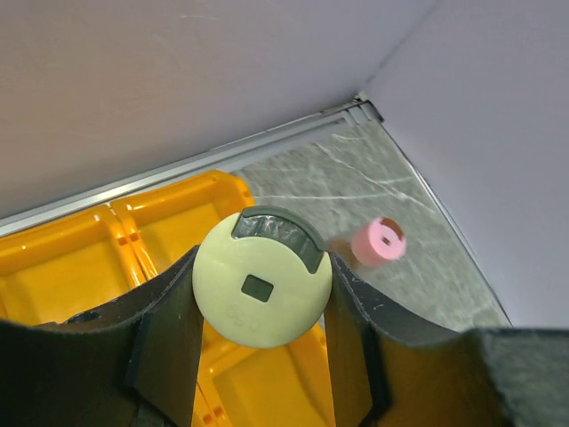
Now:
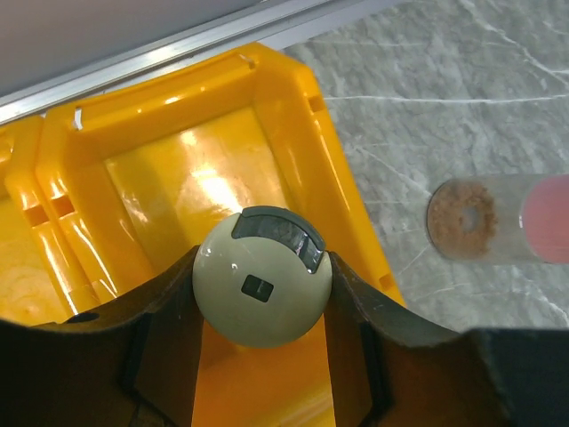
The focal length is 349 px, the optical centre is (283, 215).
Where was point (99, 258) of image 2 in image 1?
[150, 260]
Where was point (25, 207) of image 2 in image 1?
[118, 237]
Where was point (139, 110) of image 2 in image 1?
[159, 200]
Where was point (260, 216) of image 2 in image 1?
moved
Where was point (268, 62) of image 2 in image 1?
[223, 178]
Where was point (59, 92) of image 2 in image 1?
[98, 196]
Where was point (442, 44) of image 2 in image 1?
[314, 169]
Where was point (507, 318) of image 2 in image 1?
hidden
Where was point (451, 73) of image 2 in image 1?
[321, 183]
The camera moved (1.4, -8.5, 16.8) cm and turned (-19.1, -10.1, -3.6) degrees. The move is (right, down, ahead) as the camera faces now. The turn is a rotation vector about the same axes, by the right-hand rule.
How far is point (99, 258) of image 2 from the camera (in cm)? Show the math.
Same point in image 1: (150, 260)
Lens distortion: small
With the camera's turn undone = (150, 260) rotated by (19.1, 10.1, 3.6) degrees = (217, 136)
Shift in y = 136 - 258 = -122 px
Pixels from centre = 136 - 215 = -79 px
Depth = (focal length * move down - pixels from centre * move ahead) / shift = (349 * (-8.5) - (-79) * 16.8) / (-122) = (-2966.5 - (-1327.2)) / (-122) = -1639.3 / (-122) = 13.4 cm
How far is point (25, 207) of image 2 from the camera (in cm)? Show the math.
Same point in image 1: (118, 237)
Lens distortion: small
With the camera's turn undone = (118, 237) rotated by (19.1, 10.1, 3.6) degrees = (186, 112)
Shift in x = 186 - 25 = 161 px
Pixels from centre = 186 - 283 = -97 px
Depth = (focal length * move right - pixels from centre * move ahead) / shift = (349 * 1.4 - (-97) * 16.8) / 161 = (488.6 - (-1629.6)) / 161 = 2118.2 / 161 = 13.2 cm
